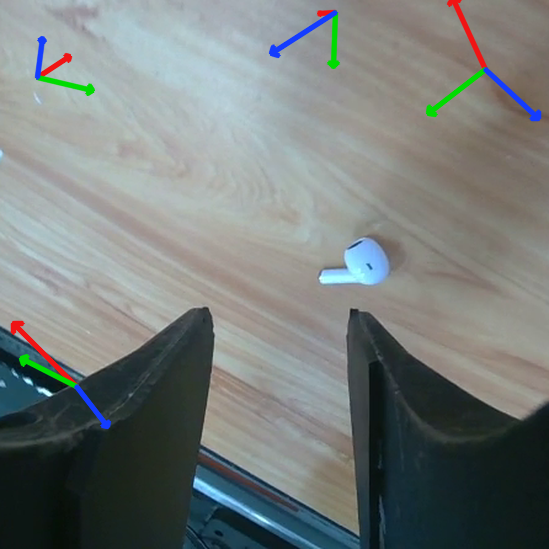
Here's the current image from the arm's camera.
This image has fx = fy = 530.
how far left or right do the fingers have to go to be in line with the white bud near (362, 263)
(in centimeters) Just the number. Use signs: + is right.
+3.2
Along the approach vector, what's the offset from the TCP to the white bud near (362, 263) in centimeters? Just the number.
4.7
